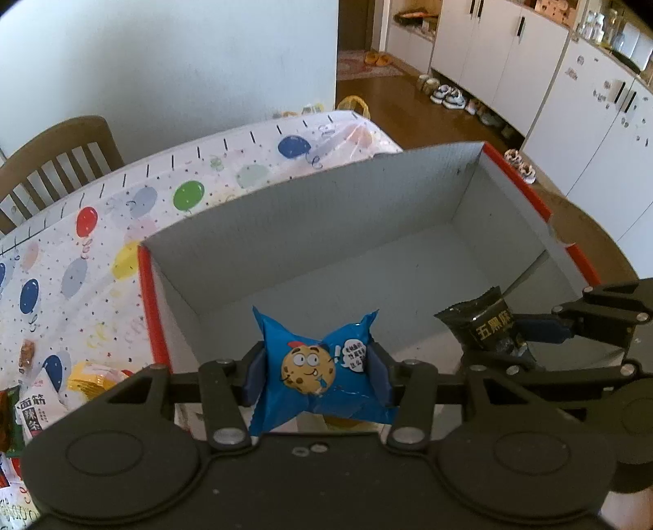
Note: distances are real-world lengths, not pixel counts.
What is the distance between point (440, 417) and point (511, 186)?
188 mm

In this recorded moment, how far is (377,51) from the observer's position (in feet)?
6.961

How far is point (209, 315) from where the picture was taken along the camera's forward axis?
0.244 meters

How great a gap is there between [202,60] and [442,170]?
0.898 meters

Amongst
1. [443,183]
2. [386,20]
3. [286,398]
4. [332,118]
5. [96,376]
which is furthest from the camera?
[386,20]

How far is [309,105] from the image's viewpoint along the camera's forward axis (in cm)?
103.0

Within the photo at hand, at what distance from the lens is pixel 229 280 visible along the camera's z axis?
0.226 m

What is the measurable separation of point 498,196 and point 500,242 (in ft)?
0.139

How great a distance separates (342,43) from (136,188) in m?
2.645

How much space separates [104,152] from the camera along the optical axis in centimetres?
49.7

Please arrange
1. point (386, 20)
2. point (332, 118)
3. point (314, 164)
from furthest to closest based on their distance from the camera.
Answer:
1. point (386, 20)
2. point (332, 118)
3. point (314, 164)

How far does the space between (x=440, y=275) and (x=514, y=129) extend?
6.211 feet

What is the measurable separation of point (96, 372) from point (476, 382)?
255 millimetres

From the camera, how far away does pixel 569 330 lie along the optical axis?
12.5 centimetres

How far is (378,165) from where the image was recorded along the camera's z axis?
195 millimetres

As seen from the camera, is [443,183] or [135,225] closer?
[443,183]

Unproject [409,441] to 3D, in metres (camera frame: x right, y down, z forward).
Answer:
(0.019, 0.036, 0.057)

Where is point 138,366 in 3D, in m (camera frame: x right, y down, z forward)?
(-0.156, 0.076, 0.219)

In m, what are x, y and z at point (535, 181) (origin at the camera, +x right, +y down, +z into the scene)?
(1.247, -0.560, 1.381)

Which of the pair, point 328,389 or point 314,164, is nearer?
point 328,389

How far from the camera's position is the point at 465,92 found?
5.533 ft

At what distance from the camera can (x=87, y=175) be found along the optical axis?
55.0 centimetres

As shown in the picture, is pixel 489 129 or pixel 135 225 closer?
pixel 135 225
